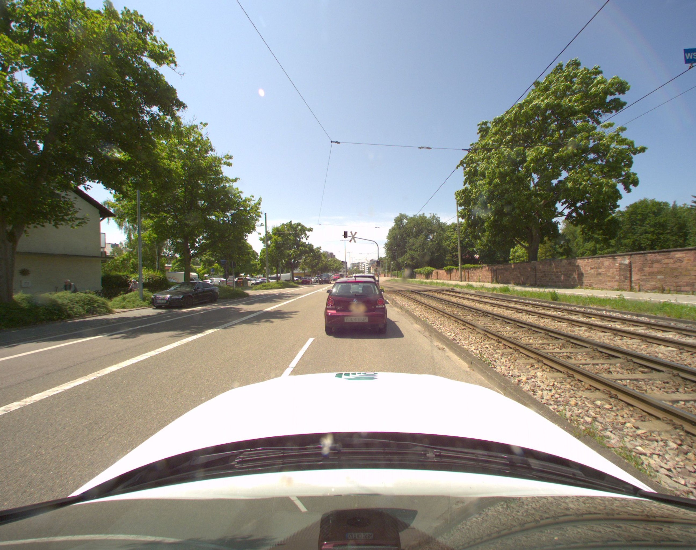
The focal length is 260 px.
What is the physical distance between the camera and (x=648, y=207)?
181 feet

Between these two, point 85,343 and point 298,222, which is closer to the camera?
point 85,343

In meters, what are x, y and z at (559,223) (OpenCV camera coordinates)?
(18.64, -4.45, 23.53)

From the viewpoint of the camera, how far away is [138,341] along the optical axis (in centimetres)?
639

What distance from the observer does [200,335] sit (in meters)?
6.67

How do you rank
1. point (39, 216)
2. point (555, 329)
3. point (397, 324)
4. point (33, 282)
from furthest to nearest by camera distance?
point (33, 282)
point (39, 216)
point (397, 324)
point (555, 329)

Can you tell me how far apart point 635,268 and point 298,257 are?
44204mm

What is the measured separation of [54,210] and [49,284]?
1021 cm

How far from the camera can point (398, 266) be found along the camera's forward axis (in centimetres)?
7520

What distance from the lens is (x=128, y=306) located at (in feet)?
46.6

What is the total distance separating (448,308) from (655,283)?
1052cm

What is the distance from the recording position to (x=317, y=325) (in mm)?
7892

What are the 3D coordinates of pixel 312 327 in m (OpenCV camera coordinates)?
(-1.17, 1.56, 7.56)

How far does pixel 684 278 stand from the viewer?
11.6 metres

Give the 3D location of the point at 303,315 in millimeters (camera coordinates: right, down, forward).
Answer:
(-1939, 1599, 10136)

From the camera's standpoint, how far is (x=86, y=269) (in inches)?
729

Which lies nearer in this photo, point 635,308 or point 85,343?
point 85,343

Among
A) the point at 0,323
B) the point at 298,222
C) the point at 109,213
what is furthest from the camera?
the point at 298,222

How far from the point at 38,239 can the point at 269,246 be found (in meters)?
24.9

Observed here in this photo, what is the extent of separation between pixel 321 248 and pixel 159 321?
6309 centimetres

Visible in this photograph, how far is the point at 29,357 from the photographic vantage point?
539 centimetres

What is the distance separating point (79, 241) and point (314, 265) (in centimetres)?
5322

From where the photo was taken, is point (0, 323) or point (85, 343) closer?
point (85, 343)
